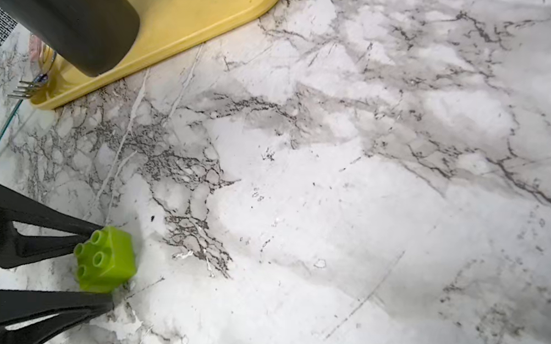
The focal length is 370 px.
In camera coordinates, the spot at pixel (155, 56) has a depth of 32.3 centimetres.
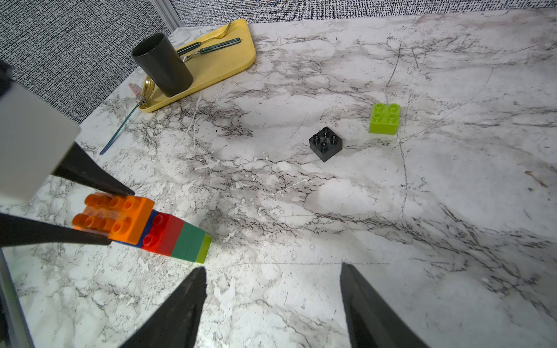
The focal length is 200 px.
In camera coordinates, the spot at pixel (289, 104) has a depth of 34.2 centimetres.
